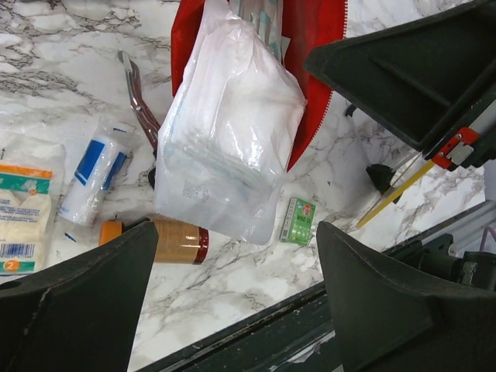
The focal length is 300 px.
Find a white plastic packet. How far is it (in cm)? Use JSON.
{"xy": [228, 132], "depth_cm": 16.0}
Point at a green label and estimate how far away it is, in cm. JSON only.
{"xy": [12, 182], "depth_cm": 25.6}
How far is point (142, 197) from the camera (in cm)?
31.4
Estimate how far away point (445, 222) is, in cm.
60.4
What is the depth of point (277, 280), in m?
0.406
